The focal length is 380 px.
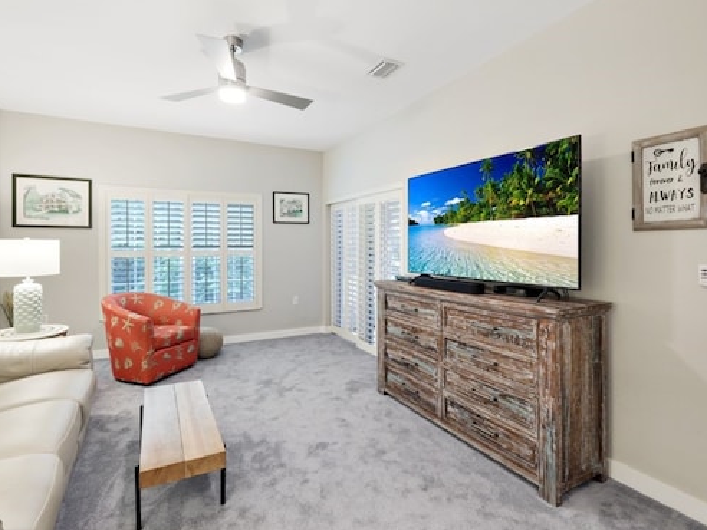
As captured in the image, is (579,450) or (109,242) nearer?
(579,450)

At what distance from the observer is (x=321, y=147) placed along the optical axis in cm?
522

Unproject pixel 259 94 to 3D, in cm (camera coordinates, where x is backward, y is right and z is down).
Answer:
(-256, -65, -118)

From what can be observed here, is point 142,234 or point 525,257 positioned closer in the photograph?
point 525,257

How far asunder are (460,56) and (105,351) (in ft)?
15.3

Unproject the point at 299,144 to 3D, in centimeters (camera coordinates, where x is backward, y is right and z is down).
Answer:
(-507, -74, -164)

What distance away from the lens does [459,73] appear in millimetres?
3022

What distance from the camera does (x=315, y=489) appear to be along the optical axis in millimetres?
2039

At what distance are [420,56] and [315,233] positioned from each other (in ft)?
10.1

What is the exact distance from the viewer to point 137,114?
12.6 feet

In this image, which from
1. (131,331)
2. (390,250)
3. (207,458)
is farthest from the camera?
(390,250)

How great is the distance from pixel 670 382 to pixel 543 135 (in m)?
1.54

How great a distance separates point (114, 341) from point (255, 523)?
2.51 m

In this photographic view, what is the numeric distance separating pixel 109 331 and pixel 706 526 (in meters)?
4.28

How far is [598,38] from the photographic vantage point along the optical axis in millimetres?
2154

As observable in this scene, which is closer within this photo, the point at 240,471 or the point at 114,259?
the point at 240,471

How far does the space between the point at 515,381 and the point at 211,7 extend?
2.73 m

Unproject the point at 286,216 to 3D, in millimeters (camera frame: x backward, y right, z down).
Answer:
(-5249, -945, -689)

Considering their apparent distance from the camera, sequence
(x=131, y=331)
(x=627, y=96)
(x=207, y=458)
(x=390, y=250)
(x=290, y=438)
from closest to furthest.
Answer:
(x=207, y=458), (x=627, y=96), (x=290, y=438), (x=131, y=331), (x=390, y=250)

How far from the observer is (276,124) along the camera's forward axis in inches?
166

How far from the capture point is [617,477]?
216 cm

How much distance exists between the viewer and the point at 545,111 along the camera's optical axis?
8.04 feet

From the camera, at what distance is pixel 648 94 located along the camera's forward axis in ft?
6.44
